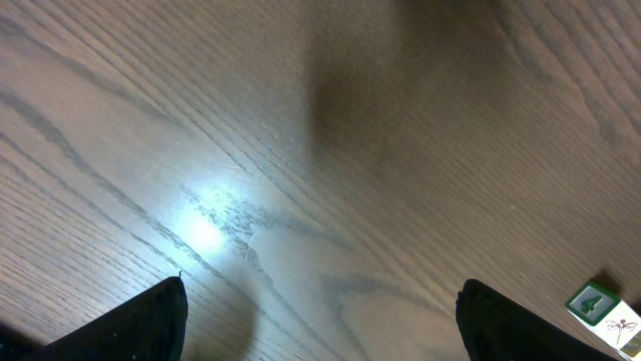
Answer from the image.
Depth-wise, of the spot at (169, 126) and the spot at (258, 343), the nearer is the spot at (169, 126).
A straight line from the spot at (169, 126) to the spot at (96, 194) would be 71 mm long.
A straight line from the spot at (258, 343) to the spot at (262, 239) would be 87 mm long.
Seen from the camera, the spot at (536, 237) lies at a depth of 255 mm.
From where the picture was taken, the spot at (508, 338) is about 71 mm away.
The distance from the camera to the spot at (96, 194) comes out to 226 mm.
